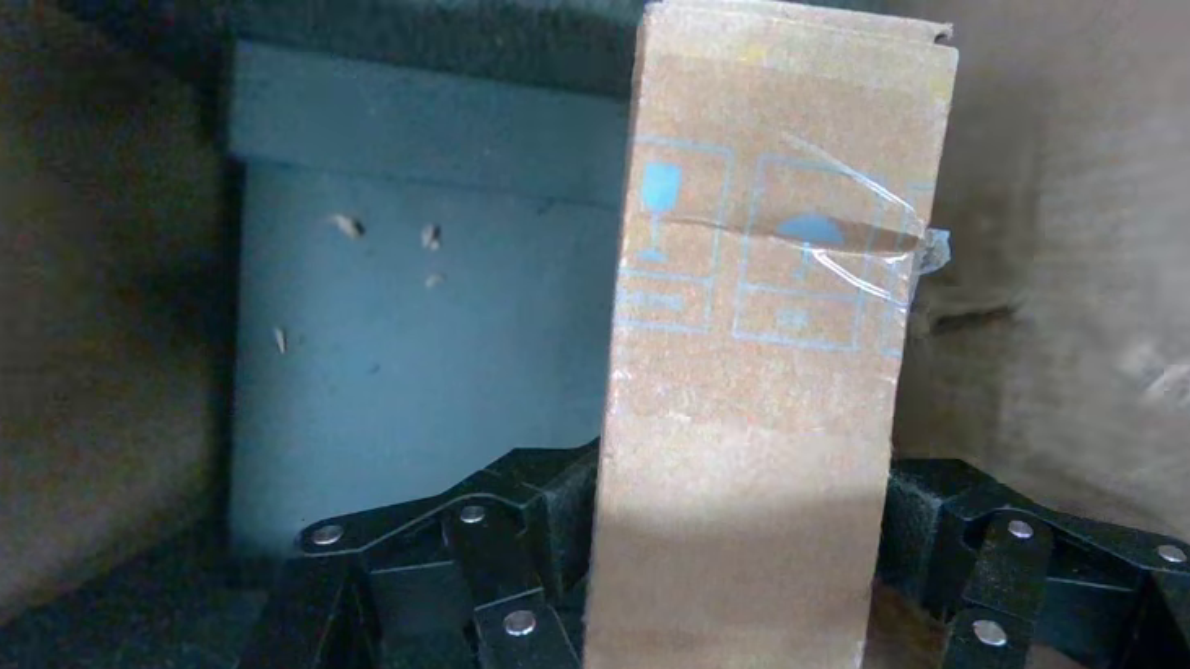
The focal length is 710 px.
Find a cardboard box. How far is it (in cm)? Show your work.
Location: (757, 409)
Edge pixels: (612, 358), (895, 385)
Size in the image = √((895 − 612)² + (385 − 358)²) = 284 px
Physical size ≈ 5.0 cm
Depth = focal length × physical size ÷ size in the image = 710 × 5.0 ÷ 284 = 12.5 cm
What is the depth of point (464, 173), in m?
0.298
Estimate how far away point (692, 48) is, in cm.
11.7
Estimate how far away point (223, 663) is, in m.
0.252
